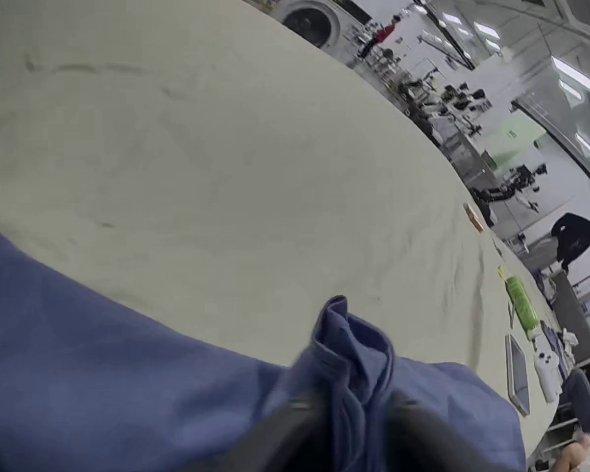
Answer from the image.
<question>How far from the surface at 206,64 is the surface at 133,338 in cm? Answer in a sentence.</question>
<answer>It comes to 32.1 cm.</answer>
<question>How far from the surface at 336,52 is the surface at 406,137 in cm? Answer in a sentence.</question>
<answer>It comes to 144.8 cm.</answer>
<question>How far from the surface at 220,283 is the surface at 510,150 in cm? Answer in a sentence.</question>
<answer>It comes to 582.1 cm.</answer>
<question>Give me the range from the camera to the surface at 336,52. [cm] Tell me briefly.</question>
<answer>176.0 cm or so.</answer>
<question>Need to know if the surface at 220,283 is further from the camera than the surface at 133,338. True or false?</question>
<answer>true</answer>
